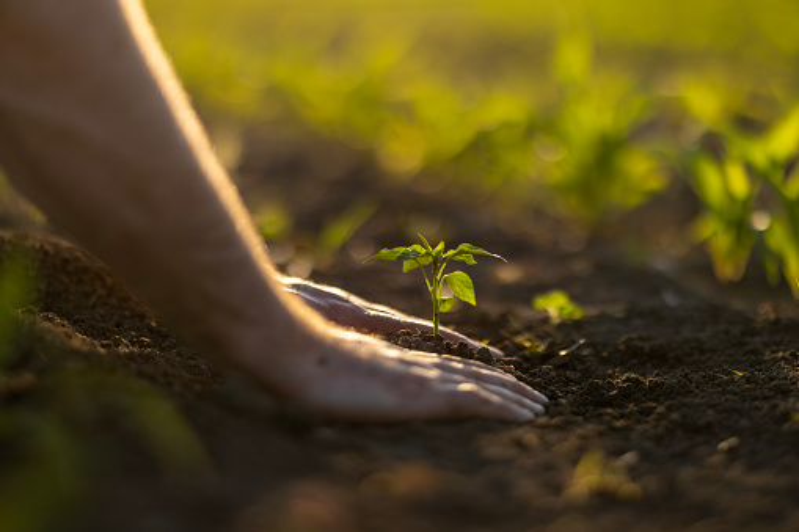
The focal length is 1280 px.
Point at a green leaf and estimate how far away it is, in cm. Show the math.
Location: (470, 251)
Edges: (446, 253), (506, 261)
Apparent size = √((506 - 446)² + (261 - 253)²) = 61 px
Actual size ≈ 3.5 cm
Depth = focal length · actual size / apparent size = 1280 · 3.5 / 61 = 73.4 cm
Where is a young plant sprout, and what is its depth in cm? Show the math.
Location: (437, 270)
Edges: (383, 248), (473, 286)
Apparent size = √((473 - 383)² + (286 - 248)²) = 98 px
Actual size ≈ 5.8 cm
Depth = focal length · actual size / apparent size = 1280 · 5.8 / 98 = 75.8 cm
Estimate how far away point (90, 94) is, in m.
0.61
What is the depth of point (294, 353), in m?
0.65
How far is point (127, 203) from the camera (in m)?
0.62
